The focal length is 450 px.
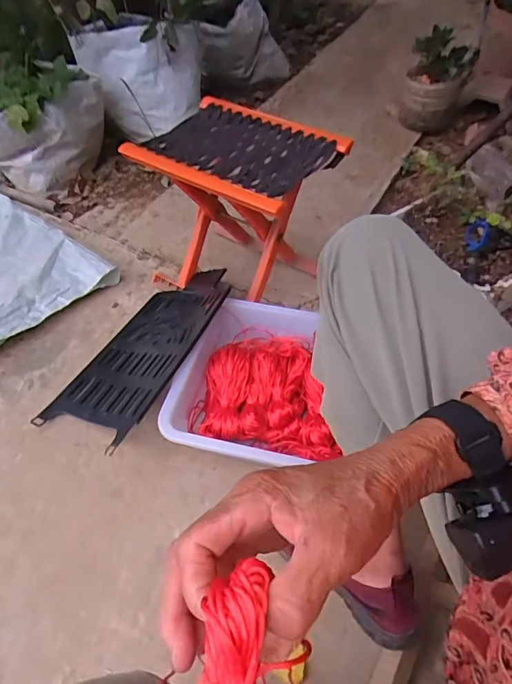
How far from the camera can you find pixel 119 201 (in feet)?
4.131

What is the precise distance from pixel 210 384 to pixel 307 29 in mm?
1976

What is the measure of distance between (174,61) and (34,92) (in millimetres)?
425

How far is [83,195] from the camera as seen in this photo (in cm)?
133.7

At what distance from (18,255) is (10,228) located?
11.6 centimetres

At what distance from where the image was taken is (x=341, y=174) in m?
1.237

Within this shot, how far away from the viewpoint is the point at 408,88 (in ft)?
4.143

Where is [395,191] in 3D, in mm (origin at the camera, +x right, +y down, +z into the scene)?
(389, -422, 1259)

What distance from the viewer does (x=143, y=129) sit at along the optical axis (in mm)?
1422

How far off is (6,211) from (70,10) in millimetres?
592

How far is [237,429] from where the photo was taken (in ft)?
2.403

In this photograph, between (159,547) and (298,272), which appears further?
(298,272)

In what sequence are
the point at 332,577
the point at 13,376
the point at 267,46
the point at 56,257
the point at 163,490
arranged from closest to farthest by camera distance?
the point at 332,577, the point at 163,490, the point at 13,376, the point at 56,257, the point at 267,46

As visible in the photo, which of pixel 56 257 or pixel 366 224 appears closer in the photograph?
pixel 366 224

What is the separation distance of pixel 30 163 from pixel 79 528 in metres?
1.031

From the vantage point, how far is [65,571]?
0.664 metres

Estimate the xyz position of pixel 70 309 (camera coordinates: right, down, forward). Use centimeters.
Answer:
(-41.2, -7.3, 99.7)

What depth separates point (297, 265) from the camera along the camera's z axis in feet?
3.481

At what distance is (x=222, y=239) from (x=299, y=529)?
97.6 cm

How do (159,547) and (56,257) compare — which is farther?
(56,257)

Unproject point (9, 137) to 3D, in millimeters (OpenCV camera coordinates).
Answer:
(-658, -544, 1202)

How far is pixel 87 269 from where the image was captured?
1.042 meters

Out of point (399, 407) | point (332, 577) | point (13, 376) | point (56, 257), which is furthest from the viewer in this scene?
point (56, 257)
